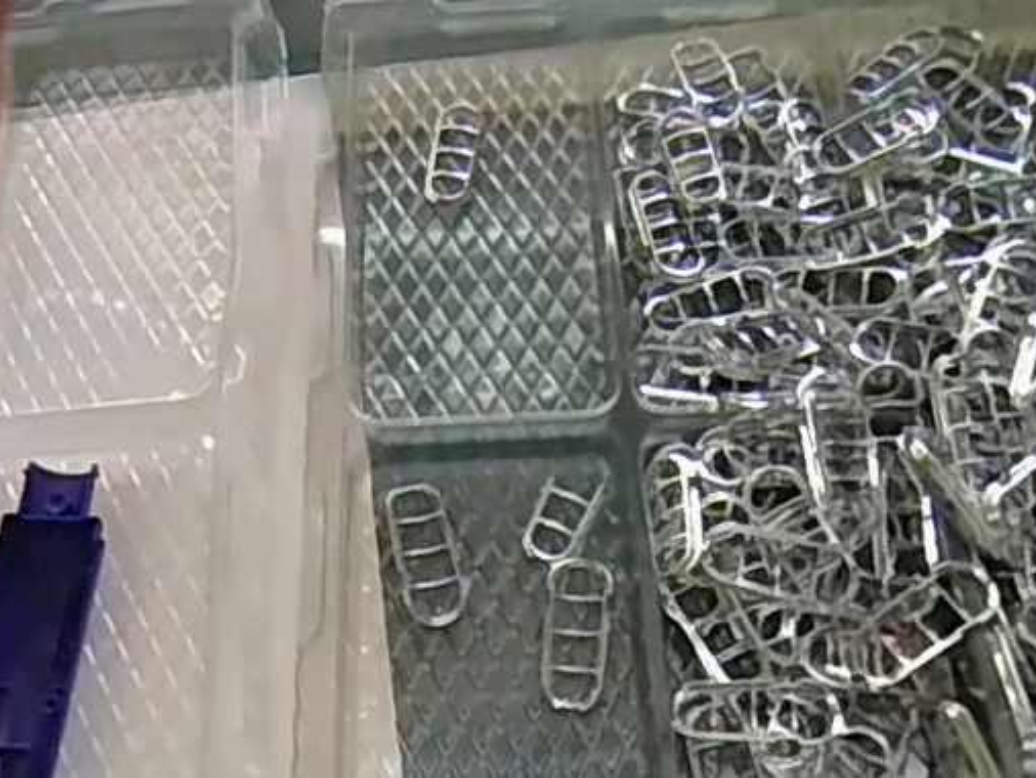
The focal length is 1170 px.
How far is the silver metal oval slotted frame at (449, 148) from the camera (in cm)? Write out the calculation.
Opposite edges: (463, 104), (442, 204)
Actual span ≈ 4.4 cm
Span in pixels = √((463 − 442)² + (204 − 104)²) = 102 px
Depth = focal length × actual span / span in pixels = 1170 × 4.4 / 102 = 50.5 cm
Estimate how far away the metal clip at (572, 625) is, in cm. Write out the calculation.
Opposite edges: (582, 557), (569, 712)
Actual span ≈ 5.4 cm
Span in pixels = √((582 − 569)² + (712 − 557)²) = 156 px
Depth = focal length × actual span / span in pixels = 1170 × 5.4 / 156 = 40.5 cm
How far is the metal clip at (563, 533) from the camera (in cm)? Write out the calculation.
Opposite edges: (525, 555), (606, 482)
Actual span ≈ 3.9 cm
Span in pixels = √((606 − 525)² + (555 − 482)²) = 109 px
Depth = focal length × actual span / span in pixels = 1170 × 3.9 / 109 = 41.9 cm
